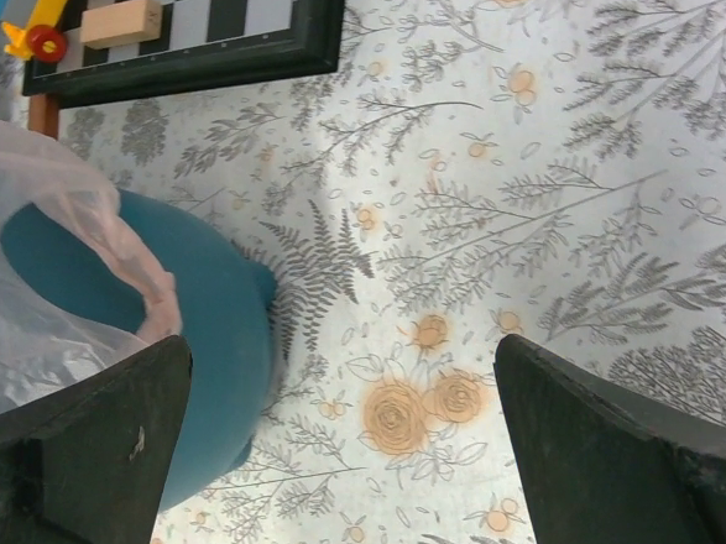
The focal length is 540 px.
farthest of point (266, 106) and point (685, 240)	point (266, 106)
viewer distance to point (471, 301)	30.0 centimetres
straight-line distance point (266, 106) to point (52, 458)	33.8 centimetres
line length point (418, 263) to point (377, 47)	14.1 centimetres
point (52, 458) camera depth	7.8 centimetres
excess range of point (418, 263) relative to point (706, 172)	6.6 centimetres
